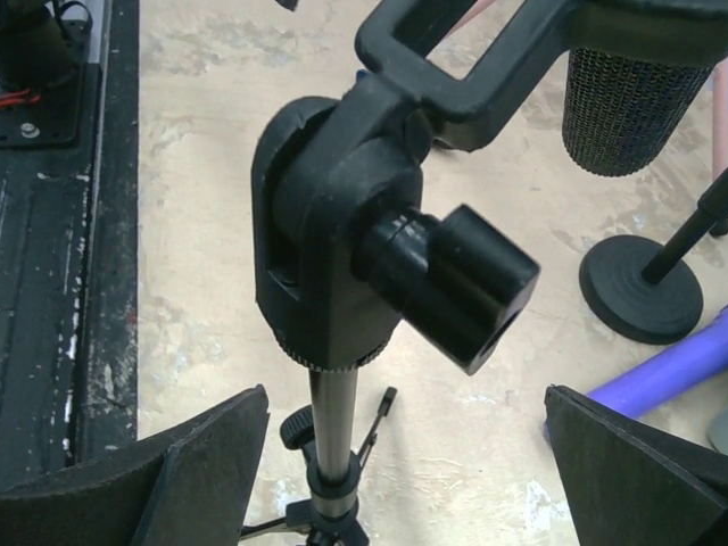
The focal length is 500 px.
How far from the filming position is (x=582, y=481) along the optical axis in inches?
4.31

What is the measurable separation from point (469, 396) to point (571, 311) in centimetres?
12.5

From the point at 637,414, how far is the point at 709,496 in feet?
1.039

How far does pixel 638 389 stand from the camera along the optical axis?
0.334 m

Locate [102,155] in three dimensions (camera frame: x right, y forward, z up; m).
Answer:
(-0.241, 0.483, 0.109)

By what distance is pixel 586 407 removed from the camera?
0.363 ft

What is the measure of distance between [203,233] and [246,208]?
0.143ft

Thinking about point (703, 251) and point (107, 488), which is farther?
point (703, 251)

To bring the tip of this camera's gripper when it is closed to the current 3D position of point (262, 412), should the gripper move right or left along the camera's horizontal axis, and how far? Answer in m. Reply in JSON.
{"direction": "left", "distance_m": 0.041}

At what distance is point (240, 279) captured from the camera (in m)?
0.409

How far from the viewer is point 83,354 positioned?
0.369m

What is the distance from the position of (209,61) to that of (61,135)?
17.8cm

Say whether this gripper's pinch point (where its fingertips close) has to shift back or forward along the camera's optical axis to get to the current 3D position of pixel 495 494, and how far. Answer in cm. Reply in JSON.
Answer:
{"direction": "forward", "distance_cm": 17.6}

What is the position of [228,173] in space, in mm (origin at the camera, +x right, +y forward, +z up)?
(-125, 475, 93)

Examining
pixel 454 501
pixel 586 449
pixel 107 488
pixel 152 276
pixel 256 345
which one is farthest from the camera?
pixel 152 276

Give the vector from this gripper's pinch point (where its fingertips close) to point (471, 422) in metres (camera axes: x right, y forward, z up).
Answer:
(0.065, 0.203, -0.070)

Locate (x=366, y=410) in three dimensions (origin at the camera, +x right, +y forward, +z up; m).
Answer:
(0.003, 0.351, -0.097)

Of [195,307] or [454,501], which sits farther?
[195,307]

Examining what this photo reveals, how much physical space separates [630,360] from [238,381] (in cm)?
30.8

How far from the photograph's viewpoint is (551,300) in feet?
1.350

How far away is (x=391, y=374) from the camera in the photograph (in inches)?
14.45

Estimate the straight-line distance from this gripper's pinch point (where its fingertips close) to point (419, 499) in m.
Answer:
0.207

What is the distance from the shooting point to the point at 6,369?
0.354 metres

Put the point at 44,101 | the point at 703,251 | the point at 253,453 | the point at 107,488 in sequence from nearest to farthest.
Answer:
the point at 107,488 < the point at 253,453 < the point at 703,251 < the point at 44,101

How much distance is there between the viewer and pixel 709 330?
1.192 feet

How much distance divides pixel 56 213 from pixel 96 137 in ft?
0.328

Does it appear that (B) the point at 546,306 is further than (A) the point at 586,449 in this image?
Yes
